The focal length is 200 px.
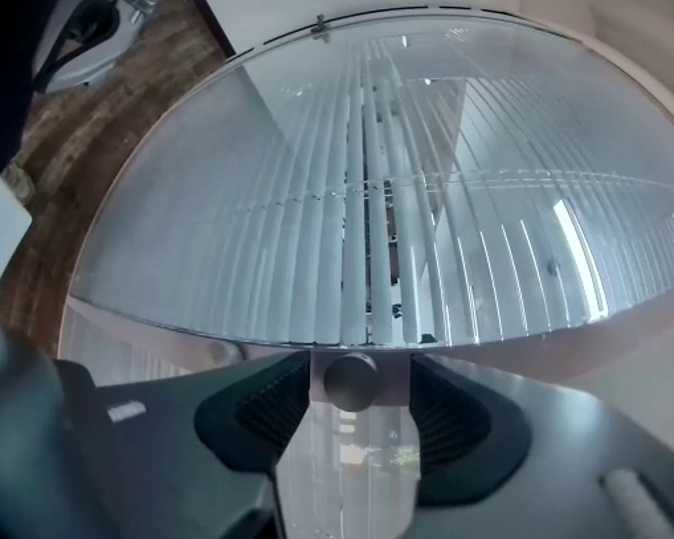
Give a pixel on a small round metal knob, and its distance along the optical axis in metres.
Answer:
(350, 379), 0.099 metres

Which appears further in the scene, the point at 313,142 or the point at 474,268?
the point at 313,142

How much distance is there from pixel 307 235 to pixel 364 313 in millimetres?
91

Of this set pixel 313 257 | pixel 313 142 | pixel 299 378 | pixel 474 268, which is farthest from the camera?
pixel 313 142

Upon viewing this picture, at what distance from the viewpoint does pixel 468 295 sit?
130mm

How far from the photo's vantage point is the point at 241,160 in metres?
0.22

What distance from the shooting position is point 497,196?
5.56 inches

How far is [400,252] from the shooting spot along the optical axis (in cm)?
15.6

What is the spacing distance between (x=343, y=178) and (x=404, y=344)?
0.17m

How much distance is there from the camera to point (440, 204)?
0.16 metres

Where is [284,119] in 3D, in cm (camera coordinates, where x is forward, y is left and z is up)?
(27.3, 9.1, 23.8)

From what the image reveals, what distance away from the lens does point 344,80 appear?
29.4 centimetres

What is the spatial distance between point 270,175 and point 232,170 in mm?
52

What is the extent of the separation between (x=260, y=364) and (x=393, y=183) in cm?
17.9

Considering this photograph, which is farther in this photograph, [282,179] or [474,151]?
[282,179]

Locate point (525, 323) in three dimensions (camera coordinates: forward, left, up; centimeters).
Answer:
(10.7, -13.4, -4.2)

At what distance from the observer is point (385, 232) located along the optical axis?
0.540 ft

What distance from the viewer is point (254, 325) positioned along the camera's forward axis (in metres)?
0.17
